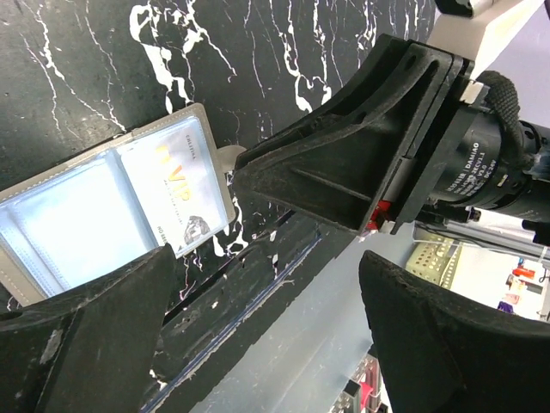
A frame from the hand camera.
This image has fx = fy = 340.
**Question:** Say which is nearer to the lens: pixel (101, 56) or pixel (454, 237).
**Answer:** pixel (101, 56)

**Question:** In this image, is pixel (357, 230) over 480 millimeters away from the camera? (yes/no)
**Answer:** no

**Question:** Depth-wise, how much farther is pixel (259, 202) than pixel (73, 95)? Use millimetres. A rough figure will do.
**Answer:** 150 millimeters

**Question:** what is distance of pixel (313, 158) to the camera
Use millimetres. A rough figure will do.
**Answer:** 186 millimeters

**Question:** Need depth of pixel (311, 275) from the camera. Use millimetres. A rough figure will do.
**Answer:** 456 millimeters

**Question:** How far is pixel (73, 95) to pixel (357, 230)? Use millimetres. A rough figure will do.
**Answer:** 177 millimeters

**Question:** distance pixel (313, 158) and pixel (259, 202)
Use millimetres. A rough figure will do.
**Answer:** 155 millimeters

